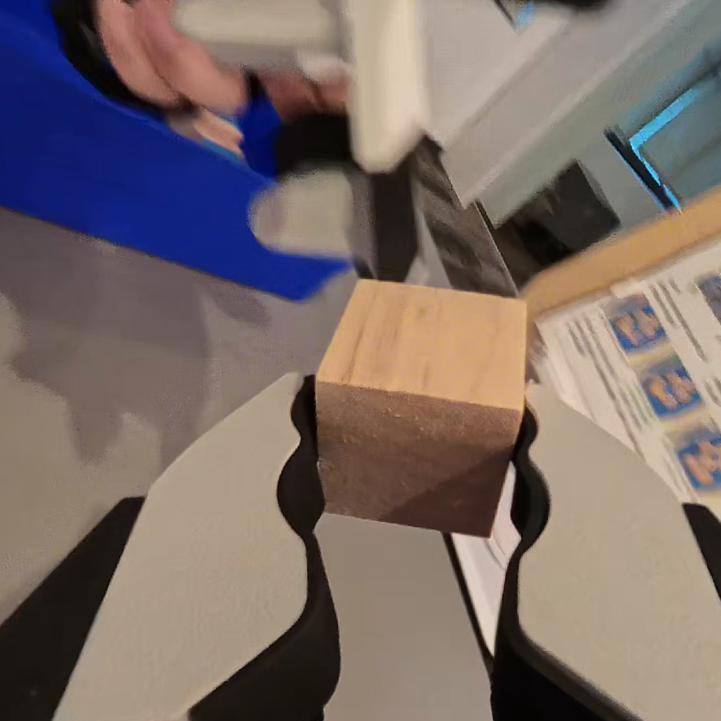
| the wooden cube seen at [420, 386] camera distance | 108 mm. |
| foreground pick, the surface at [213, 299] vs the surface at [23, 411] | The surface at [23, 411]. |
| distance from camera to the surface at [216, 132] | 518 mm. |
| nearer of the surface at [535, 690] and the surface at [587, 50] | The surface at [535, 690]. |
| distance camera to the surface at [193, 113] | 244 mm. |
